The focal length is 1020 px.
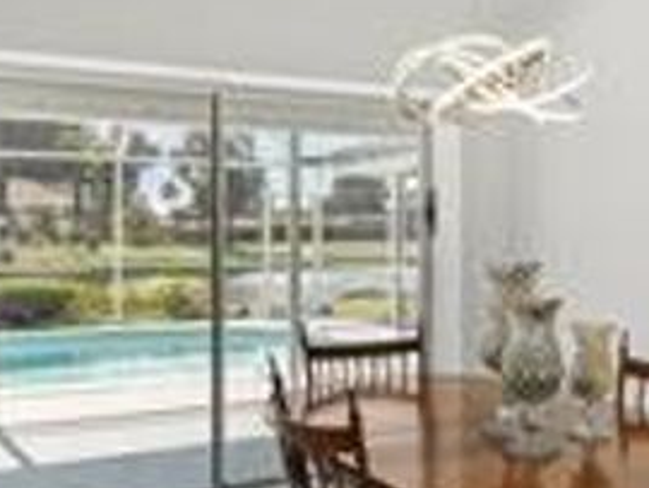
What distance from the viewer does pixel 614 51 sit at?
4.72m

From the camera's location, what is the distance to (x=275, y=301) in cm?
566

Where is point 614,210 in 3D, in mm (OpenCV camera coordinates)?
(1350, -158, 4700)

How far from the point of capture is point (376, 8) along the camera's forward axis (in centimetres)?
497

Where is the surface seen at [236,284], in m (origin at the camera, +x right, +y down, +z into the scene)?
(-0.46, 0.23, 5.54)

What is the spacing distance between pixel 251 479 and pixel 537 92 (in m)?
2.89

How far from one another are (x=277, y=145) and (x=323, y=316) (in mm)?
983

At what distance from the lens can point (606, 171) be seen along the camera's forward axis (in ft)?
15.6

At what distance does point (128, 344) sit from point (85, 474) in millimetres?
1774

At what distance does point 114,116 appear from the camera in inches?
194

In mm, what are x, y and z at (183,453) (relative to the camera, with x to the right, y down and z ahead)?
(-803, 1209, 5932)

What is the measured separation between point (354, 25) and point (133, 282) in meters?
2.42

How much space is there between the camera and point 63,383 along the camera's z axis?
719 centimetres

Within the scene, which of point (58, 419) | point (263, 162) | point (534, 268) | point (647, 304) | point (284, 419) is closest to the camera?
point (284, 419)

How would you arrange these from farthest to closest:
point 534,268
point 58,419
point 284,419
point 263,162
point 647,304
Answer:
1. point 58,419
2. point 263,162
3. point 647,304
4. point 534,268
5. point 284,419

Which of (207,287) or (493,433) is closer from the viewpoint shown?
(493,433)

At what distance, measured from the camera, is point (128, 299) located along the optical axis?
21.7 ft

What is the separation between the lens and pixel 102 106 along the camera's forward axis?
489 cm

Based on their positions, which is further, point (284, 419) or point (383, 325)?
point (383, 325)

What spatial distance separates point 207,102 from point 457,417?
252cm

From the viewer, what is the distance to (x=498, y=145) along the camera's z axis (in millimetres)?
5404

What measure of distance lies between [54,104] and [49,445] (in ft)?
7.91

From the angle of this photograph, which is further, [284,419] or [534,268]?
[534,268]
